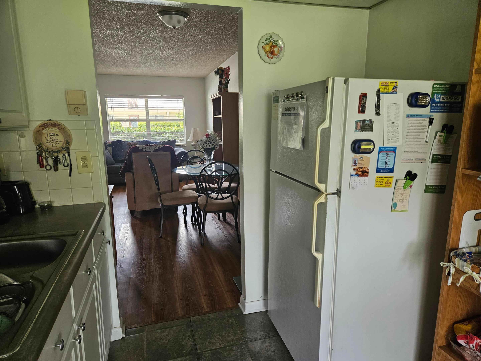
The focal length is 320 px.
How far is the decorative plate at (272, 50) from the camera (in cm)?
198.3
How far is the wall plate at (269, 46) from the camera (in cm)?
198.3
